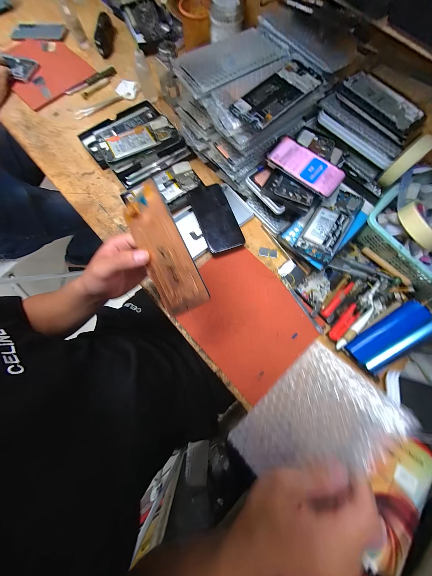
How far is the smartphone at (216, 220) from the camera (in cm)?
39.8
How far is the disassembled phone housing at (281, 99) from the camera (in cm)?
31.1
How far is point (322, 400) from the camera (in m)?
0.217
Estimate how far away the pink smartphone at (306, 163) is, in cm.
35.8
